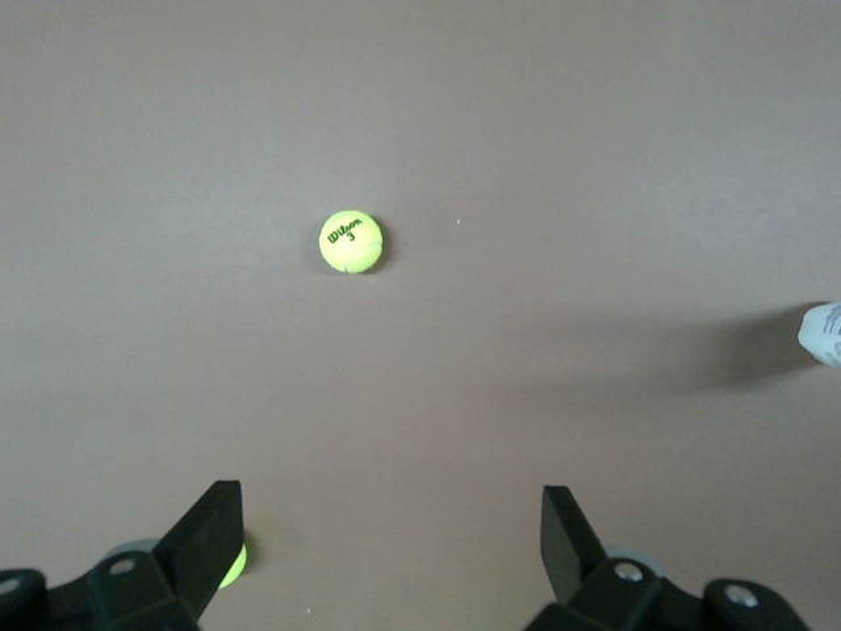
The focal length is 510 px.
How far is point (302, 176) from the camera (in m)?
0.593
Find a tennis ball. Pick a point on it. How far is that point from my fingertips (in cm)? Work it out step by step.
Where the fingertips would meet: at (392, 513), depth ≈ 16.4 cm
Tennis ball: at (351, 237), depth ≈ 54.0 cm
Forward = object depth − fingertip depth = 54.0 − 16.4 = 37.6 cm
Right of the fingertips ≈ -6.7 cm
Down from the fingertips ≈ -15.1 cm
Straight-line distance = √(forward² + right² + down²) = √(37.6² + (-6.7)² + (-15.1)²) = 41.1 cm
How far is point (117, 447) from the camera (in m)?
0.645
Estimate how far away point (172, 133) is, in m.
0.595
